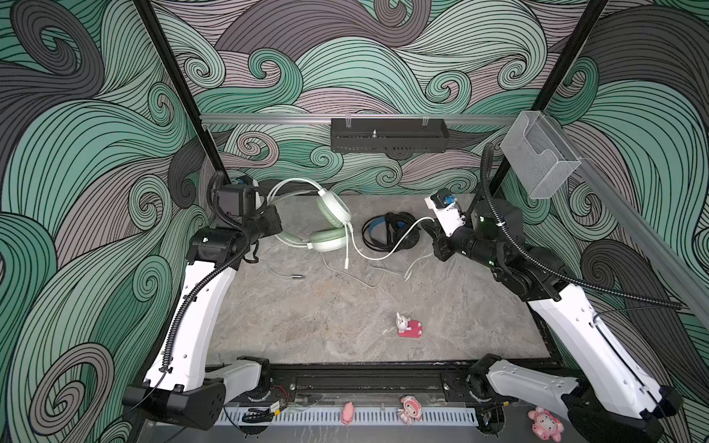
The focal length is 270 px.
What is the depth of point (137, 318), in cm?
71.9
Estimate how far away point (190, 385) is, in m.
0.372
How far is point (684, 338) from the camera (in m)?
0.548
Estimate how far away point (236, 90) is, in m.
0.921
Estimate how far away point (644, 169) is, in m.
0.628
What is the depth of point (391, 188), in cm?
126.0
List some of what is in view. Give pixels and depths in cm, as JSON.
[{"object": "black base rail", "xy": [459, 377], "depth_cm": 75.9}, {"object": "pink pig plush toy", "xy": [543, 418], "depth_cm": 67.5}, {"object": "small pink figure toy", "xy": [348, 411], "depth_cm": 70.5}, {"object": "pink white doll toy", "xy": [410, 411], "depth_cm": 68.5}]
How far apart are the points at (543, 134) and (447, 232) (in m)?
0.645
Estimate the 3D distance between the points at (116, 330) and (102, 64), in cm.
62.9
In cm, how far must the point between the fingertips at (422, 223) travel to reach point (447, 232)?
10.6
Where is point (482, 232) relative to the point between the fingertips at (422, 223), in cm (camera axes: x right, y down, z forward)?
5.1, 1.3, -18.4
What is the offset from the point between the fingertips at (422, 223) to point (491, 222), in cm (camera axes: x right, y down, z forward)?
5.5, -0.4, -20.5
